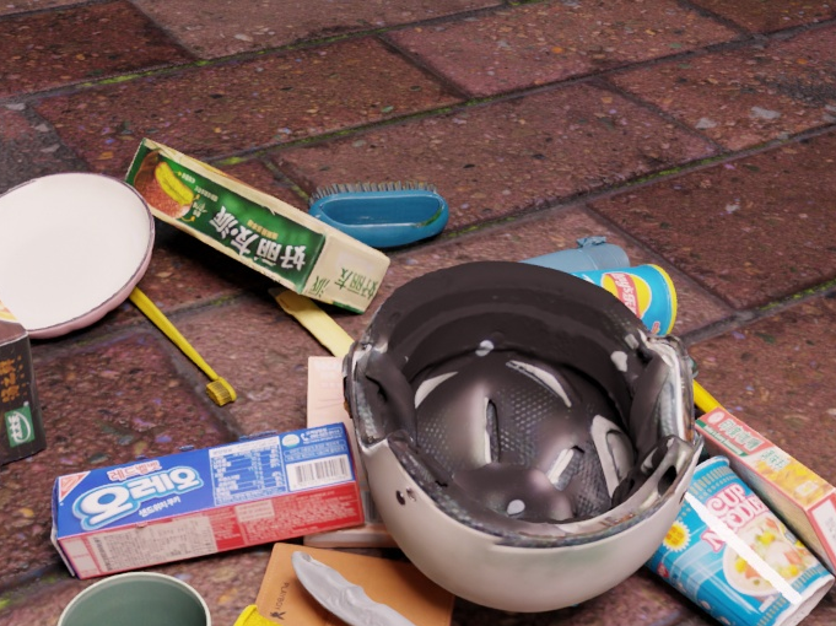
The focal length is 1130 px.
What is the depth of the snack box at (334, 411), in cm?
84.7
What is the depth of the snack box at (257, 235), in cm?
104.1
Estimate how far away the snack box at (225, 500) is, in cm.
77.8
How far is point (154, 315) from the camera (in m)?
0.974
